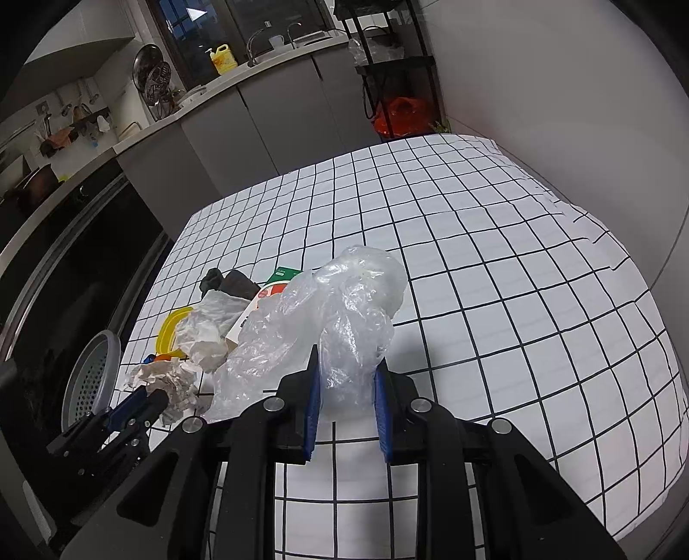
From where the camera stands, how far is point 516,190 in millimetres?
288

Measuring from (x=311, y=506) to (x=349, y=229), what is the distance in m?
0.307

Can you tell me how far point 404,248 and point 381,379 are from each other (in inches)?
8.46

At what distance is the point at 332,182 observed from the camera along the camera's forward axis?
448 millimetres

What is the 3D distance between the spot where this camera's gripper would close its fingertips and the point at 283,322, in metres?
0.039

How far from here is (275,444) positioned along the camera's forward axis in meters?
0.062

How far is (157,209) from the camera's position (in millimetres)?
805

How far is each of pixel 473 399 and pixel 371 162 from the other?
1.454ft

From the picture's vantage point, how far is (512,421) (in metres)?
0.143

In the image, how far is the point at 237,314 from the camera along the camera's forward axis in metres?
0.255

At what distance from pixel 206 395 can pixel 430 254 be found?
281 mm

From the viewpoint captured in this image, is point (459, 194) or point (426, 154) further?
point (426, 154)

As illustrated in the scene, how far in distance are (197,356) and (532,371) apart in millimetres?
302

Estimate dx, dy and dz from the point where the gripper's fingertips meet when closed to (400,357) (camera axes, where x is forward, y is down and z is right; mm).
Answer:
(77, 15, 43)

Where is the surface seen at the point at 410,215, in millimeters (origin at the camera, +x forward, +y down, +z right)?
(320, -100, 82)

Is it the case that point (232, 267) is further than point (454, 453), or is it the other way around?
point (232, 267)

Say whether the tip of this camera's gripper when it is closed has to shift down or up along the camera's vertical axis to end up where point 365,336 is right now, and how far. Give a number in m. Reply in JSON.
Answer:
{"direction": "up", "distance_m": 0.019}

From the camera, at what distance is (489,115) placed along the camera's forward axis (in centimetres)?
44.8

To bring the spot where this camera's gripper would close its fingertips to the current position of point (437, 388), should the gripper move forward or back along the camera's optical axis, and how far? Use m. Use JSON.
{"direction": "forward", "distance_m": 0.051}

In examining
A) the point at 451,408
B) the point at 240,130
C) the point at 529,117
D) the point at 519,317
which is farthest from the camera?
the point at 240,130

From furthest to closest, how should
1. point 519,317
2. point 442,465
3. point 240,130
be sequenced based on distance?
point 240,130 > point 519,317 > point 442,465

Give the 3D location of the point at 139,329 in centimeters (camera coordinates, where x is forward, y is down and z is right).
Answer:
(36.0, 6.2, -36.5)

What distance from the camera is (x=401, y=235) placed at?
29.9 cm

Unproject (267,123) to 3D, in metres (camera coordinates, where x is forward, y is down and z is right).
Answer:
(1.011, -0.795, -0.367)

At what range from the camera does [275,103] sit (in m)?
0.938

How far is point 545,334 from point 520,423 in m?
0.079

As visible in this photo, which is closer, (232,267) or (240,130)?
(232,267)
